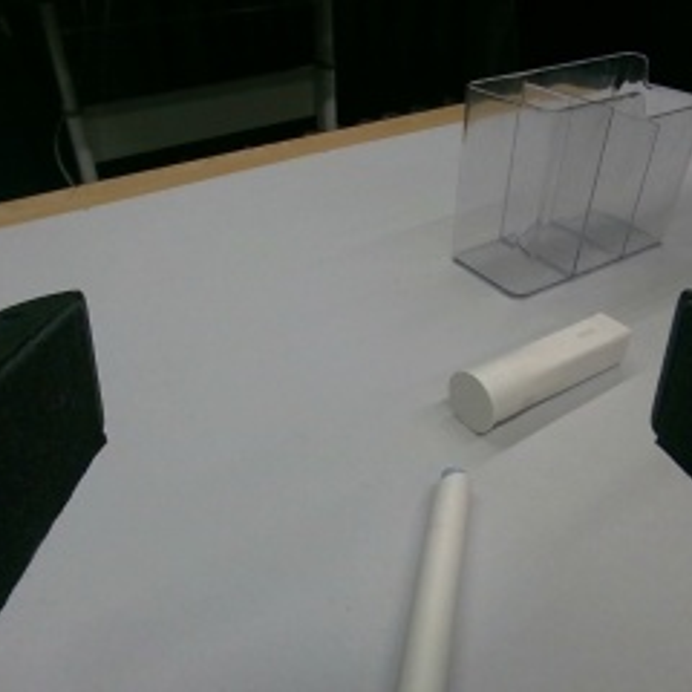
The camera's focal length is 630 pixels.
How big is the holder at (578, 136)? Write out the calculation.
Physical span ≈ 13.0 cm
Edges: (570, 277), (589, 62)
Apparent span = √((589 - 570)² + (277 - 62)²) = 216 px
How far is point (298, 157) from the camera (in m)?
0.582
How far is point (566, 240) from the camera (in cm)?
33.9
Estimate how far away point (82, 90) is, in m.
1.886
